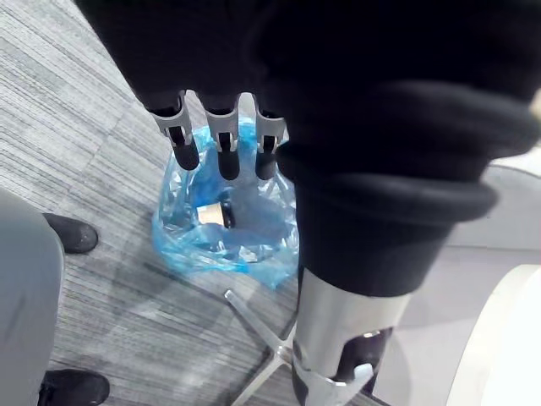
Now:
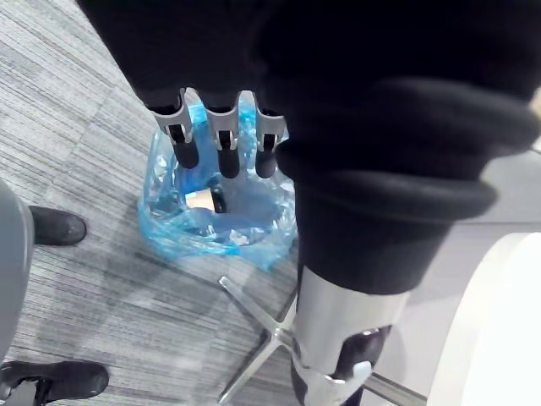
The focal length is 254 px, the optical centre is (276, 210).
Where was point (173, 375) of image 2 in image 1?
[173, 390]
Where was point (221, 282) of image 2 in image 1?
[227, 295]
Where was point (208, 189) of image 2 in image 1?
[218, 203]
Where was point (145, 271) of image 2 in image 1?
[152, 282]
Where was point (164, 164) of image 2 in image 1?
[178, 180]
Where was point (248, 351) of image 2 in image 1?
[250, 368]
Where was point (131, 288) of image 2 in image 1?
[138, 298]
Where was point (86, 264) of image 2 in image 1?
[95, 272]
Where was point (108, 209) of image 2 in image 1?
[120, 219]
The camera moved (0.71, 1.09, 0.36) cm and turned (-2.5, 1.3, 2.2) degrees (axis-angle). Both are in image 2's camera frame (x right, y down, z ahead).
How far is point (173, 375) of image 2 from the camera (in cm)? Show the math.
In image 1: (173, 390)
Lens distortion: small
With the camera's turn undone = (173, 390) rotated by (2.5, -1.3, -2.2) degrees = (176, 379)
Shift in y = 379 - 375 = 4 px, too small to triangulate
Depth by eye ~ 59.2 cm
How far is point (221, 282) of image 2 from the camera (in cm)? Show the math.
In image 1: (227, 295)
Lens distortion: small
With the camera's turn undone = (227, 295) rotated by (2.5, -1.3, -2.2) degrees = (225, 285)
Shift in x = 225 - 221 = 4 px, too small to triangulate
Depth by eye ~ 65.4 cm
